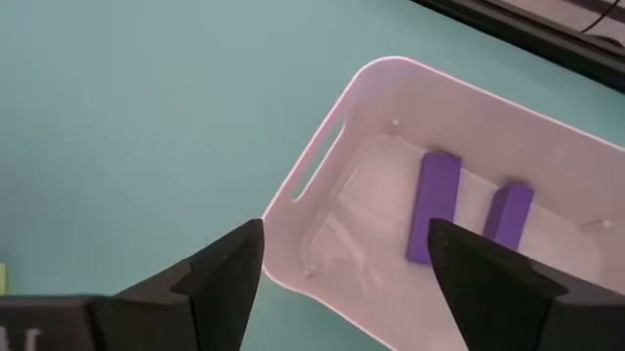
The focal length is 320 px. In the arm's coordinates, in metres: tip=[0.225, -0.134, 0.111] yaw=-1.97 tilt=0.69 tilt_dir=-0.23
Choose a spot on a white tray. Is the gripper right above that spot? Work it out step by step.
White tray: pixel (408, 111)
Where the gripper would land: (350, 257)
Offset right in the picture ~ 0.042 m
Offset up in the picture ~ 0.093 m
Picture right, in the arm's axes = (cos(yaw), sin(yaw)) = (cos(-1.97), sin(-1.97)) = (-0.389, -0.921)
Picture up, in the arm's axes = (-sin(yaw), cos(yaw)) = (0.921, -0.389)
Move = offset right * picture right + offset up * picture up = 0.042 * (-0.389, -0.921) + 0.093 * (0.921, -0.389) = (0.069, -0.075) m
New position = tip + move = (0.225, -0.134) + (0.069, -0.075) = (0.294, -0.209) m
Length of the move = sqrt(0.069**2 + (-0.075)**2) = 0.102 m
Lined up (within 0.02 m)? 0.102 >= 0.02, so no
